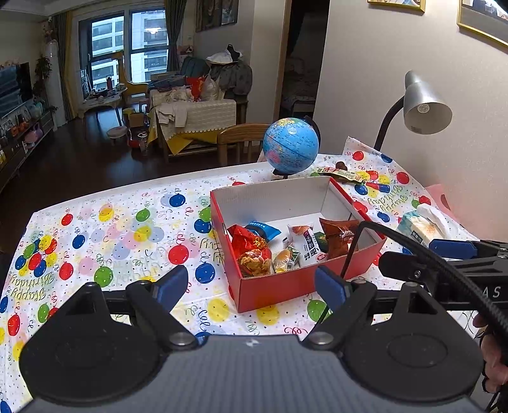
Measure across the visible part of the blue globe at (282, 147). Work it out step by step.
True span ≈ 14.0 cm
Edges: (261, 149), (319, 145)
Span in pixels = √((319 - 261)² + (149 - 145)²) = 58 px
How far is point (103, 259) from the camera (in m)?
0.42
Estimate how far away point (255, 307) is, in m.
0.37
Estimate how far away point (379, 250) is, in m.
0.40
